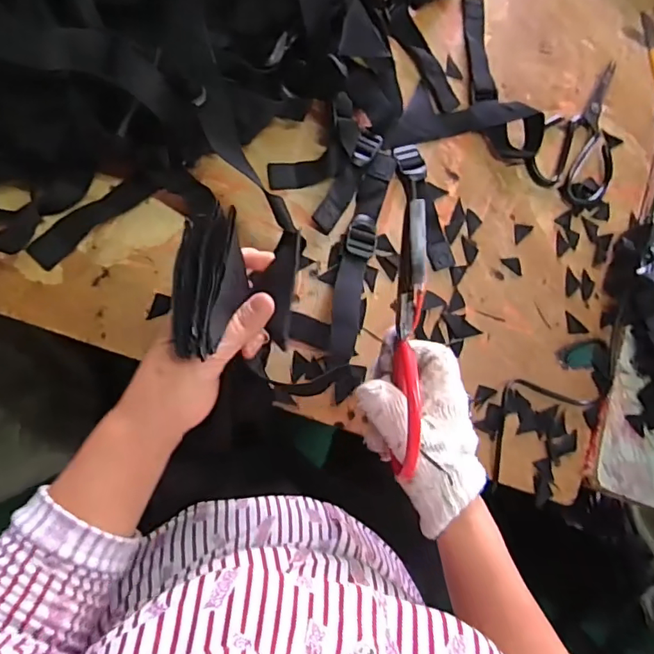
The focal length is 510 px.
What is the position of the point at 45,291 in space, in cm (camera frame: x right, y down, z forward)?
(-23.8, -2.9, 43.9)

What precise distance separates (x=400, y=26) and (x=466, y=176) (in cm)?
16.5

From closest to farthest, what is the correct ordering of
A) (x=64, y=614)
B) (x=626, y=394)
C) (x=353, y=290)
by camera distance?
(x=64, y=614) < (x=353, y=290) < (x=626, y=394)

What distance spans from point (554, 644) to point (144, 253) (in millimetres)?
458

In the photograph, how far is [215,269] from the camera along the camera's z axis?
1.074ft

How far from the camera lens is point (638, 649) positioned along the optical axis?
123.9 cm

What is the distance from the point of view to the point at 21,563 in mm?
320

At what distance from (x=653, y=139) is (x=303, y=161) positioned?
43.1 centimetres

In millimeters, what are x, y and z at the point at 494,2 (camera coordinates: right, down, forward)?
(186, -360, 585)

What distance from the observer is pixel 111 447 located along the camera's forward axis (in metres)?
0.34

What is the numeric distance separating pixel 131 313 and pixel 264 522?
0.21 metres

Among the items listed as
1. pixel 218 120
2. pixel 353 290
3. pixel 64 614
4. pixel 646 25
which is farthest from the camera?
pixel 646 25

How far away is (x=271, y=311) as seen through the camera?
13.70 inches

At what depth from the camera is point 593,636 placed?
1234 mm

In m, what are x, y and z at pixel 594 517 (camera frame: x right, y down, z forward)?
(0.584, 0.416, 1.097)

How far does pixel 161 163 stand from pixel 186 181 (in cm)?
2.7

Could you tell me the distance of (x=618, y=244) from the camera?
0.56 m

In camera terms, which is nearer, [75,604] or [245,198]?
[75,604]

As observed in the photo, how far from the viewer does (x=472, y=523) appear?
37.2 centimetres

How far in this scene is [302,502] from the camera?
47.0cm

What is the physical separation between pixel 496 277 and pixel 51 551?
0.47m

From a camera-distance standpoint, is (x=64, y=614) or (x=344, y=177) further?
(x=344, y=177)
